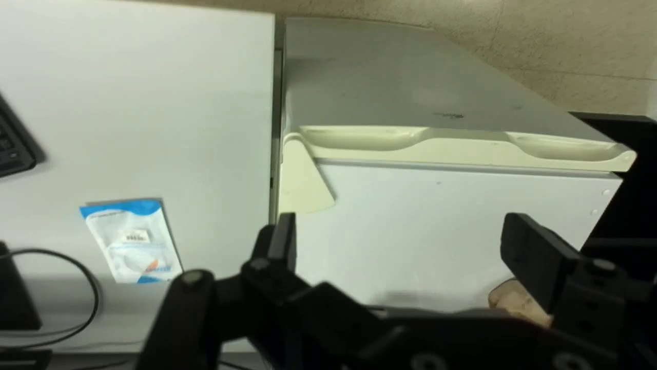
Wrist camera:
Q1. Estimate depth: the white mini fridge seen at (461, 215).
A1. 55.2 cm

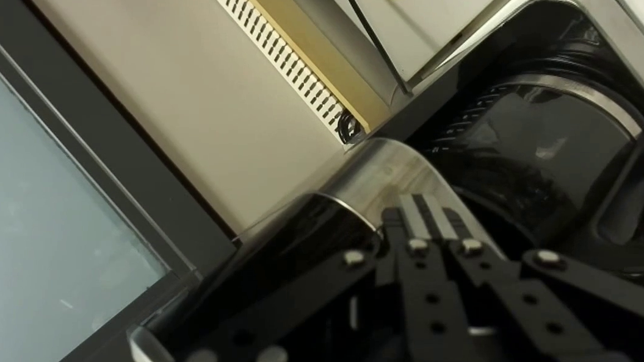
Q2. Estimate depth: the spot at (525, 40).
A2. 31.7 cm

